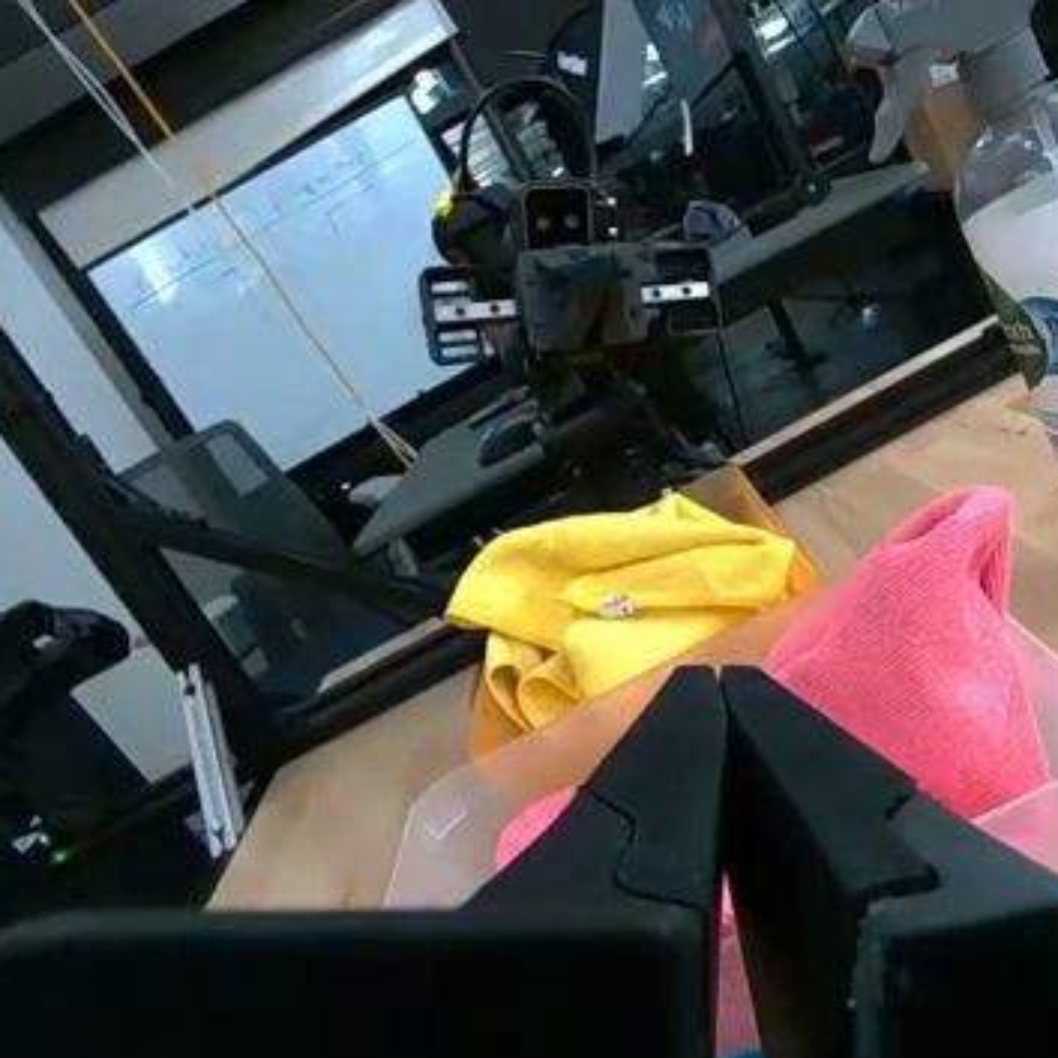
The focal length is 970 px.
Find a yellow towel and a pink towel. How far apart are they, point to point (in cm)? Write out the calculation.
Yellow towel: at (600, 594), depth ≈ 53.4 cm
Pink towel: at (894, 657), depth ≈ 31.3 cm
Offset in the image plane ≈ 10.2 cm
Depth offset = 53.4 − 31.3 = 22.1 cm
Distance = √(offset in the image plane² + depth offset²) = √(10.2² + 22.1²) = 24.3 cm
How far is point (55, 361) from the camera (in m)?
3.348
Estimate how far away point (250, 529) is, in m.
2.665
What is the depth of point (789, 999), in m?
0.076
